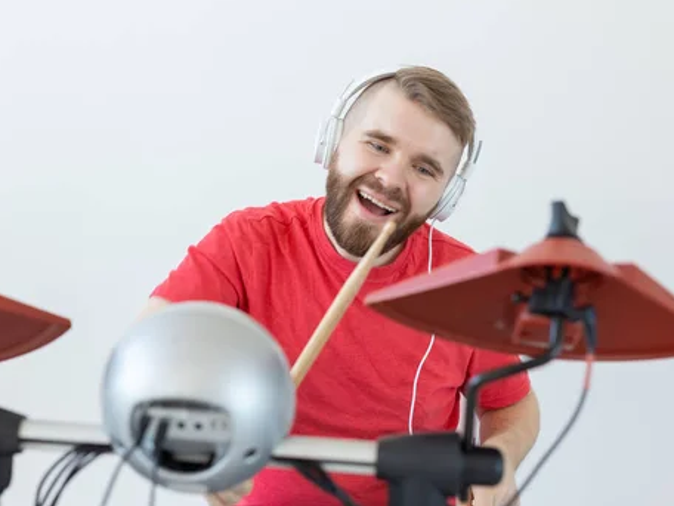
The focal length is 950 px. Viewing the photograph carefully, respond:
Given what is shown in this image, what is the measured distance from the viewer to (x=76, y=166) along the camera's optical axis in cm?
157

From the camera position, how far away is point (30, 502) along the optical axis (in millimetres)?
1639

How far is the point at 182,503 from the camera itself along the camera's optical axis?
163cm

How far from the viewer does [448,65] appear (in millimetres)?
1525

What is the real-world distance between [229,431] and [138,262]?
104cm

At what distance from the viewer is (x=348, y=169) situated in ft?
3.94

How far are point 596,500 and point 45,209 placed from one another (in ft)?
3.35

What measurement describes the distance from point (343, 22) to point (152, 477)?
43.0 inches

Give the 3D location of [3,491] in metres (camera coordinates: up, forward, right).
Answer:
(-0.18, 0.71, -0.25)

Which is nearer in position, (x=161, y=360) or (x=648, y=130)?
(x=161, y=360)

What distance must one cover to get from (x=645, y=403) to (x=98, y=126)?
994 mm

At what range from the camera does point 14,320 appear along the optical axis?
0.71 m

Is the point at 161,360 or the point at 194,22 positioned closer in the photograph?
the point at 161,360

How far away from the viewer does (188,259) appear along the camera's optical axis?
1.16m

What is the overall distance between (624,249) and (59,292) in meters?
0.92

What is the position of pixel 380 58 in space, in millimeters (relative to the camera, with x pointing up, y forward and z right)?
(317, 1541, 71)

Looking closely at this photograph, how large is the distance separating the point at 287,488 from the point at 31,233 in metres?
0.70

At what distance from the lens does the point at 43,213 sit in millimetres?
1575

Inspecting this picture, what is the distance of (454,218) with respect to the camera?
153 centimetres

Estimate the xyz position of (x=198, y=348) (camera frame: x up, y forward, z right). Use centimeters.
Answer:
(-6, 58, -8)
